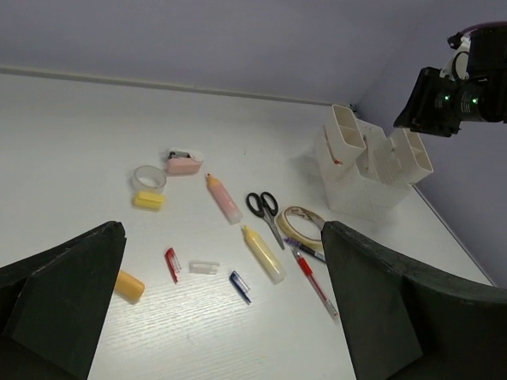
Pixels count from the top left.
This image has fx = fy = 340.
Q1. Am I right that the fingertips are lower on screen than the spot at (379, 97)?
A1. Yes.

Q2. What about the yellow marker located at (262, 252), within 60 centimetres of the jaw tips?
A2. Yes.

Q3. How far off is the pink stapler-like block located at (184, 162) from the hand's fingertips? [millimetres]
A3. Distance is 422 millimetres.

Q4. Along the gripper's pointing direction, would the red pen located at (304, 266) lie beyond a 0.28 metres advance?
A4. No.

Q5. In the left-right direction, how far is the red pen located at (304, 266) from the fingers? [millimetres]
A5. My estimate is 117 millimetres to the right.

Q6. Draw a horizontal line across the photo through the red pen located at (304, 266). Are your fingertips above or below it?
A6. The fingertips appear above the red pen located at (304, 266) in the photo.

